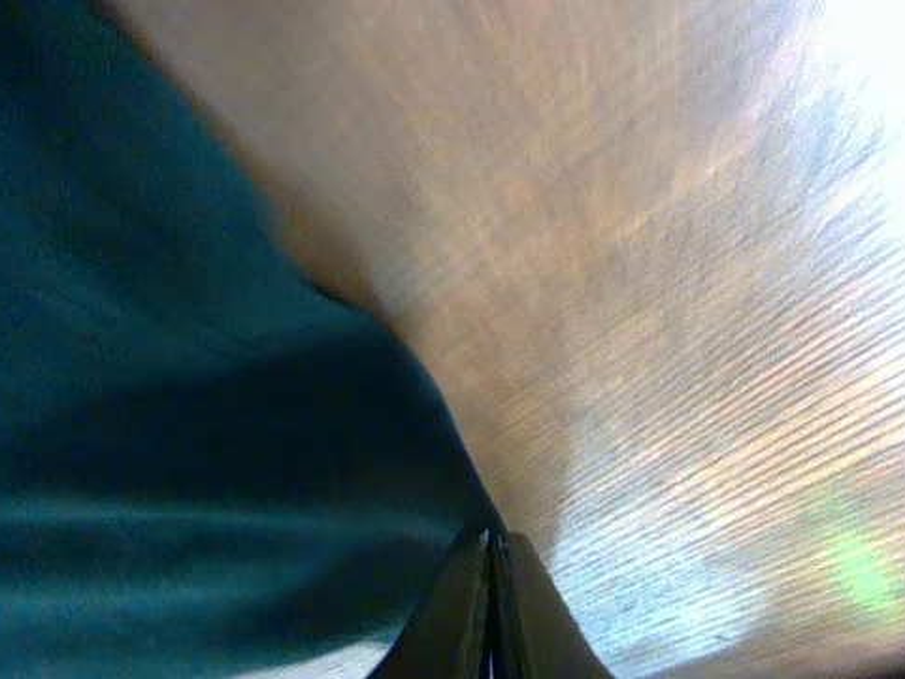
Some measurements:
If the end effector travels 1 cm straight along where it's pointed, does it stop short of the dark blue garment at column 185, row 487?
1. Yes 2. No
1
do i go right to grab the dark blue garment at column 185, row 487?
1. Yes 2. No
2
